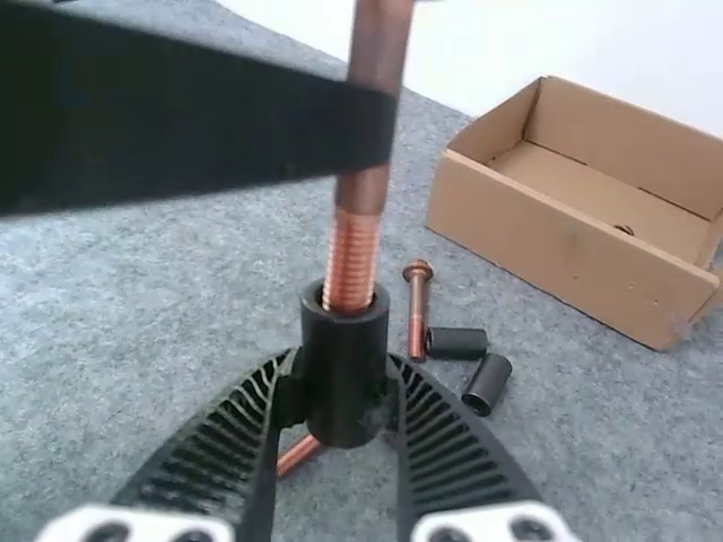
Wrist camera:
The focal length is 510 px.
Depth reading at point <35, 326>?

293 millimeters

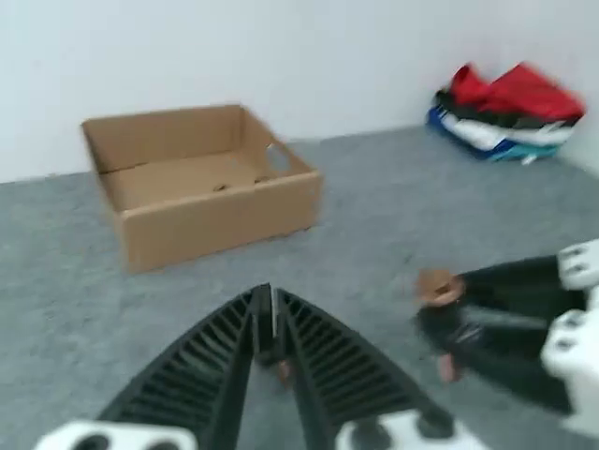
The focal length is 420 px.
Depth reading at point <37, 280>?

349 millimeters

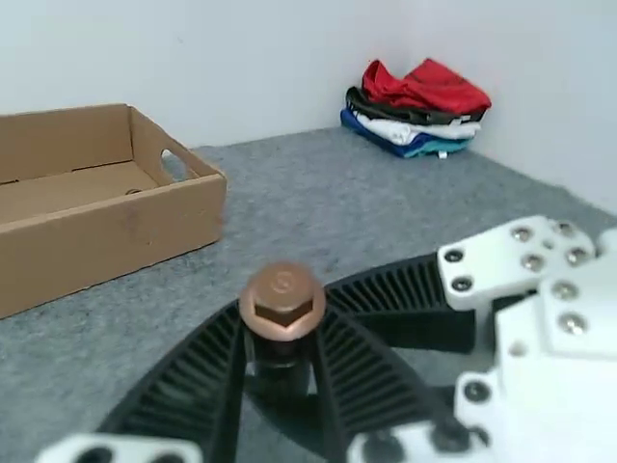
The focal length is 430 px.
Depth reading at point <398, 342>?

137 millimeters

